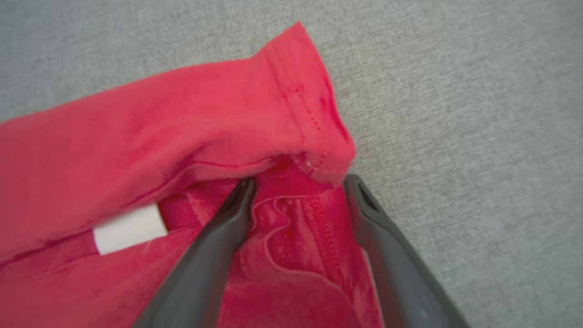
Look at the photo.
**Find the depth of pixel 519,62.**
4.0 in

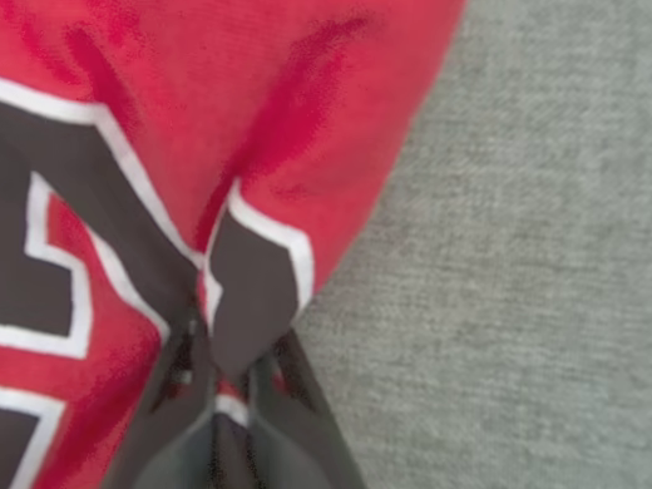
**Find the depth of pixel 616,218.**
3.8 in

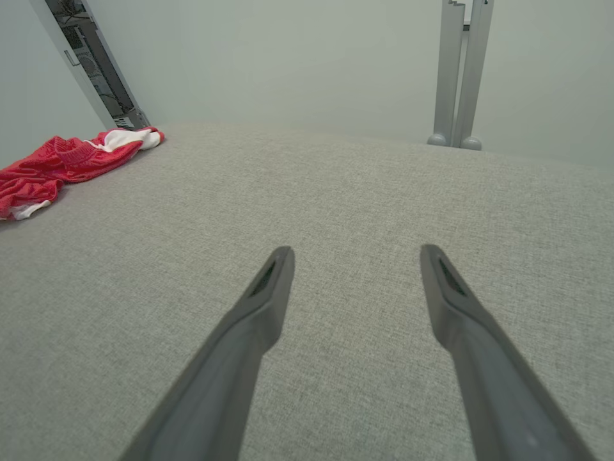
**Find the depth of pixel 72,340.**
9.6 in

